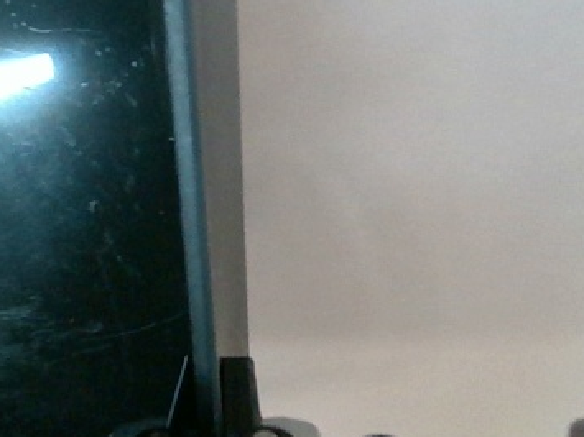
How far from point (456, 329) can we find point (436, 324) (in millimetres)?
12

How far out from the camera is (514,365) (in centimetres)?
40.9

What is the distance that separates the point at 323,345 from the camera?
0.41 m

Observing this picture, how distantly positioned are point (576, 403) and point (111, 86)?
0.36m

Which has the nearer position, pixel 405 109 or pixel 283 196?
pixel 405 109

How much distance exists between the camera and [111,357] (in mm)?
237

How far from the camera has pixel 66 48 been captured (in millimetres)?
200

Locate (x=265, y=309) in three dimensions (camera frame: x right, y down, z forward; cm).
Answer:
(-1.7, 5.5, 39.7)

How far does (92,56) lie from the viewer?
200 mm

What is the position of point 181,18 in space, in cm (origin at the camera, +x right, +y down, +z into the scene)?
(-2.0, -3.5, 10.9)

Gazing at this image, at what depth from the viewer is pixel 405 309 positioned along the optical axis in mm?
395

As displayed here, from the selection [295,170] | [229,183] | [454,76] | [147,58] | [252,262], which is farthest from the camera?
[252,262]

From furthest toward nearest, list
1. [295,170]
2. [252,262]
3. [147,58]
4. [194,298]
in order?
[252,262]
[295,170]
[147,58]
[194,298]

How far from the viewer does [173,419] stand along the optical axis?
0.13 m

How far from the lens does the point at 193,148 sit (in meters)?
0.12

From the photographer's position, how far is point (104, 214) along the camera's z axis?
220 mm

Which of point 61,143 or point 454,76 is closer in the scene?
point 61,143

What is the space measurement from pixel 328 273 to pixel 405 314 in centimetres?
5.4

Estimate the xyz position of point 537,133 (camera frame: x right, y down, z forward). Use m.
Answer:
(0.132, -0.046, 0.346)

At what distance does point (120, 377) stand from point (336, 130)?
6.95 inches

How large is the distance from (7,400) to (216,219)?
6.22 inches

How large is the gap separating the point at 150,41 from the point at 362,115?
6.71 inches
